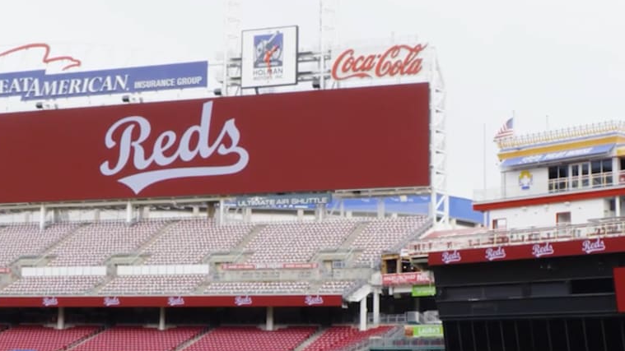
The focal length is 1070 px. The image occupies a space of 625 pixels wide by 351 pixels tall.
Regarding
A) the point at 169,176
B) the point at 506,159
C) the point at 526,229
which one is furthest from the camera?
the point at 169,176

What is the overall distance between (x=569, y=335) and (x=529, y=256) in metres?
3.76

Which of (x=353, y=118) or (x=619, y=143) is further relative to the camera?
(x=353, y=118)

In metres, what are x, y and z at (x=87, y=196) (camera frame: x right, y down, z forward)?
(-14.78, 1.36, 70.69)

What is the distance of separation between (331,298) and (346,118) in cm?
1241

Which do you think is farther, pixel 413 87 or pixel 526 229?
pixel 413 87

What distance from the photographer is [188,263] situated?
64.0m

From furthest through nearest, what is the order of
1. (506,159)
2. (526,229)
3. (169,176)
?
1. (169,176)
2. (506,159)
3. (526,229)

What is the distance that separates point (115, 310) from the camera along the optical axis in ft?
215

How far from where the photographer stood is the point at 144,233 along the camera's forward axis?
70.0 meters

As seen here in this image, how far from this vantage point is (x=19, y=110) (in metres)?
74.1

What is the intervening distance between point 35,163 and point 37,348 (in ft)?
51.4

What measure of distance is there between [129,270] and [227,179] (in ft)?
26.7

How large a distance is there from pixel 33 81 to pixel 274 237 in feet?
70.2

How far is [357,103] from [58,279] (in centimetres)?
2134

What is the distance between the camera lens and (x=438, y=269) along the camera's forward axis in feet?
165

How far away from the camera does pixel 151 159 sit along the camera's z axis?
68.9 meters

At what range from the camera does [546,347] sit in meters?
46.5

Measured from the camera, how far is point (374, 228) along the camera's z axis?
63.1 metres

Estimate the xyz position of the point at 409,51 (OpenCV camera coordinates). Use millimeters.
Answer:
(5814, -7431, 63928)

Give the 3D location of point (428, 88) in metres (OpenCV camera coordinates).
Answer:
(6.70, -5.03, 61.60)

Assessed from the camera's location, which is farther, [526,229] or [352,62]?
[352,62]

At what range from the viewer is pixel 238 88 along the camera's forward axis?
226 ft
